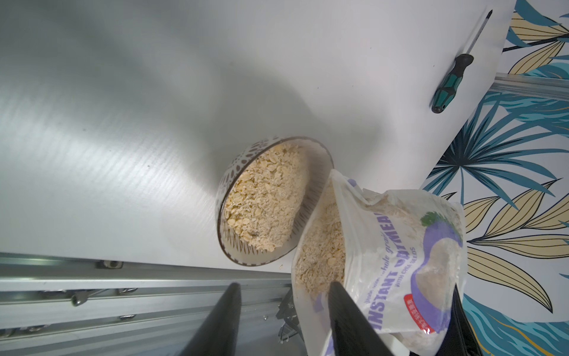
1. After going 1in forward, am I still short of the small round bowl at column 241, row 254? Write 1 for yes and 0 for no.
1
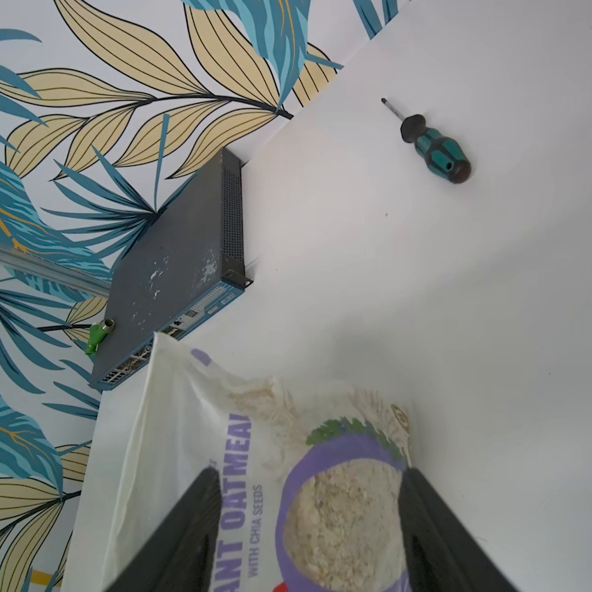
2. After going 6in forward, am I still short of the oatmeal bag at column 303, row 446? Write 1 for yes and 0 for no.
0
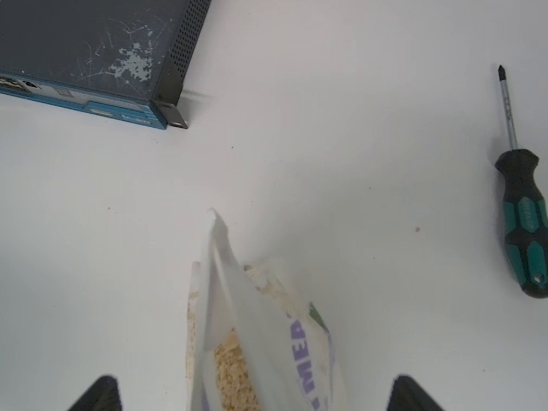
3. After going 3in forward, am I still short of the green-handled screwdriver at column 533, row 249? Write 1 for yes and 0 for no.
1
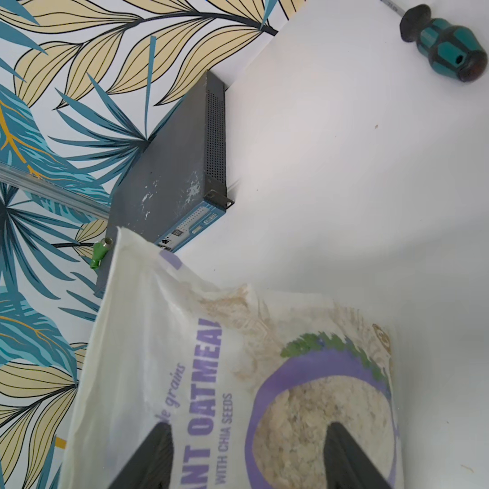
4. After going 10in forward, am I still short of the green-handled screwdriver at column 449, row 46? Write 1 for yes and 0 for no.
0
